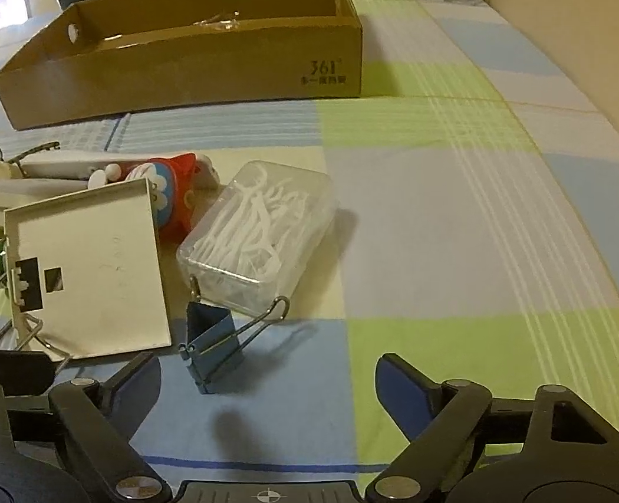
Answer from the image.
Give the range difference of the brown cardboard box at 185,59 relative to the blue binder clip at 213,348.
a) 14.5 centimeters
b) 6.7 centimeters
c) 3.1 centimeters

a

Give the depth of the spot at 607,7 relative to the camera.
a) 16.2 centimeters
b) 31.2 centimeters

b

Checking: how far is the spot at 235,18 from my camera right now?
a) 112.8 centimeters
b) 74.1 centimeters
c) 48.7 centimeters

c

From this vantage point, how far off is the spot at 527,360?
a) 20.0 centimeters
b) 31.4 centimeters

a

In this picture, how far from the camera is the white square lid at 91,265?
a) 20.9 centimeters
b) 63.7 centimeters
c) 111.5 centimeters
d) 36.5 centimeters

a

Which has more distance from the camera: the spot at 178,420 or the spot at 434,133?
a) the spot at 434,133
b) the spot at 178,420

a

